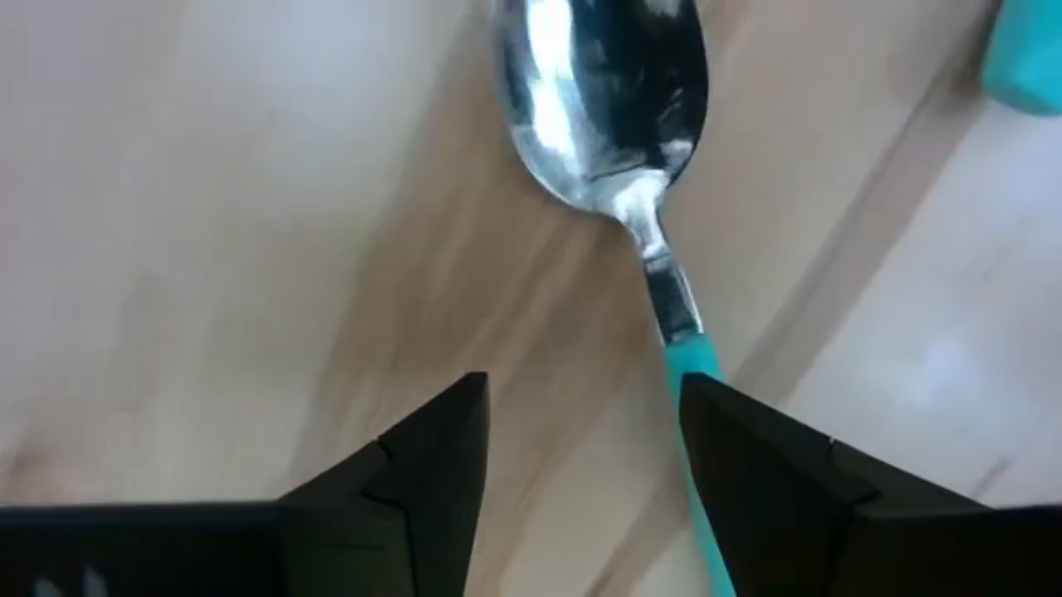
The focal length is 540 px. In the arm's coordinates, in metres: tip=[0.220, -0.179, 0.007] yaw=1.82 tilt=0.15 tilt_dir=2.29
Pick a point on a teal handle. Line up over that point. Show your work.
Teal handle: at (691, 354)
Spot straight below the gripper: (572, 370)
Offset right in the image ≈ 0.023 m
Offset up in the image ≈ 0.006 m
Image right, in the arm's axes = (cos(yaw), sin(yaw)) = (cos(1.82), sin(1.82)) = (-0.247, 0.969)
Image up, in the arm's axes = (-sin(yaw), cos(yaw)) = (-0.969, -0.247)
Move = offset right * image right + offset up * image up = 0.023 * (-0.247, 0.969) + 0.006 * (-0.969, -0.247) = (-0.011, 0.021) m
Goal = tip + move = (0.220, -0.179) + (-0.011, 0.021) = (0.209, -0.158) m
Length of the move = sqrt((-0.011)^2 + 0.021^2) = 0.024 m
Lined up before the move (within 0.02 m)? 0.024 >= 0.02, so no
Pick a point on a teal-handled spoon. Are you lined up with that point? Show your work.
Teal-handled spoon: at (603, 63)
Spot straight below the gripper: (572, 370)
Offset right in the image ≈ 0.003 m
Offset up in the image ≈ 0.064 m
Image right, in the arm's axes = (cos(yaw), sin(yaw)) = (cos(1.82), sin(1.82)) = (-0.247, 0.969)
Image up, in the arm's axes = (-sin(yaw), cos(yaw)) = (-0.969, -0.247)
Move = offset right * image right + offset up * image up = 0.003 * (-0.247, 0.969) + 0.064 * (-0.969, -0.247) = (-0.063, -0.013) m
Goal = tip + move = (0.220, -0.179) + (-0.063, -0.013) = (0.157, -0.192) m
Length of the move = sqrt((-0.063)^2 + (-0.013)^2) = 0.064 m
Lined up (within 0.02 m)? 0.064 >= 0.02, so no
